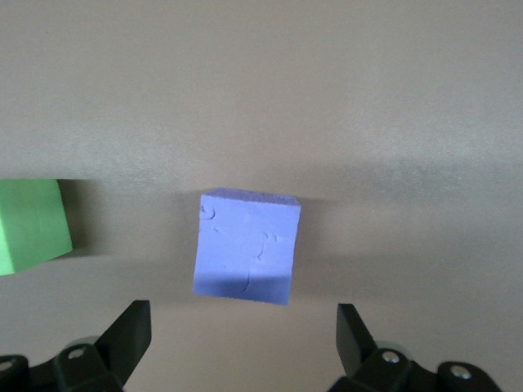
If the image is rotated 180 degrees, which side of the purple block located at [248, 228] does the green block located at [35, 237] end up on: right or left? right
Within the frame, could more equal-width items be lined up side by side to the right of the green block located at [35, 237] than to its left? yes
